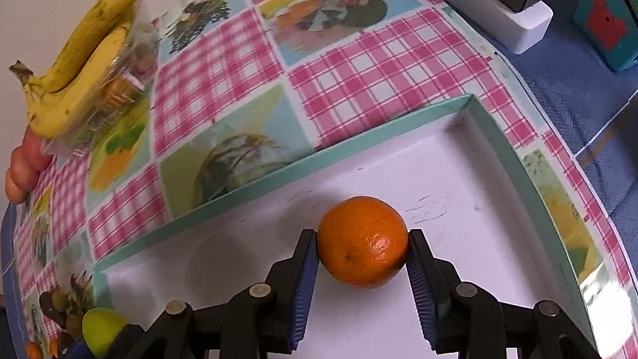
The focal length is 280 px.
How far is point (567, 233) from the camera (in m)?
0.133
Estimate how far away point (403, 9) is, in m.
0.192
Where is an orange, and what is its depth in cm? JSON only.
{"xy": [363, 248], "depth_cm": 10.4}
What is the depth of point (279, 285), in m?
0.081
